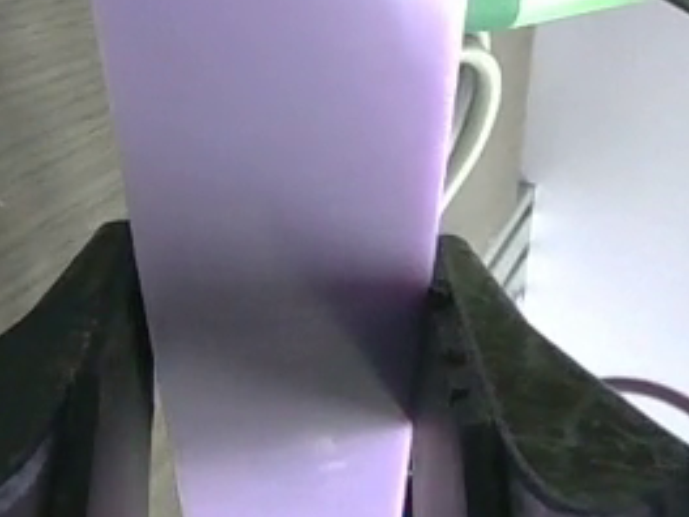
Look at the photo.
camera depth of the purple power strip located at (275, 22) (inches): 3.5
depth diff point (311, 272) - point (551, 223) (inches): -24.5
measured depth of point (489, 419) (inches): 3.5
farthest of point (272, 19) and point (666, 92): point (666, 92)
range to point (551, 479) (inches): 2.8
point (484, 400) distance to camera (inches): 3.6
